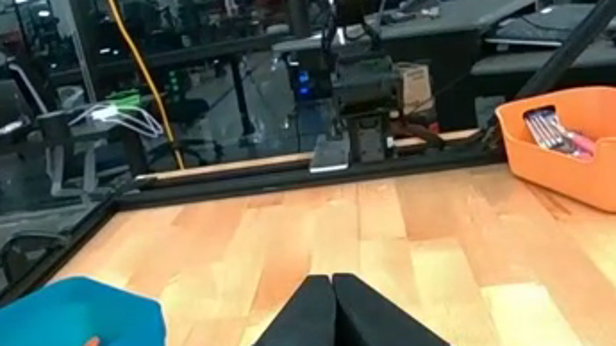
What's the camera's distance to point (493, 104), in cm? Answer in a sentence.
Answer: It's about 108.9 cm away.
What's the straight distance from point (613, 268) over to point (466, 79), in cm? Answer in a sentence.
Answer: That's roughly 67.5 cm.
How far is point (466, 79) from me, looking through this camera, in cm? Tell me briefly.
Answer: Maybe 109.2 cm.
What depth would a depth sensor at the camera report for point (13, 239), in cm? Tell me briefly.
Answer: Somewhere near 64.7 cm.
